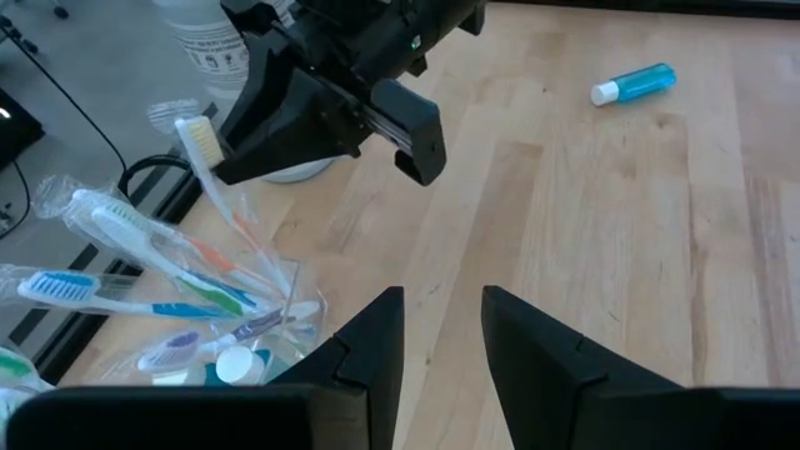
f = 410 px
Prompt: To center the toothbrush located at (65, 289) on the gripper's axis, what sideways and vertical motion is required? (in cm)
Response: left: 19.0 centimetres and down: 4.8 centimetres

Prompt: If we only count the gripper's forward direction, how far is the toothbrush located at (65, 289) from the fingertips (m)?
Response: 0.092 metres

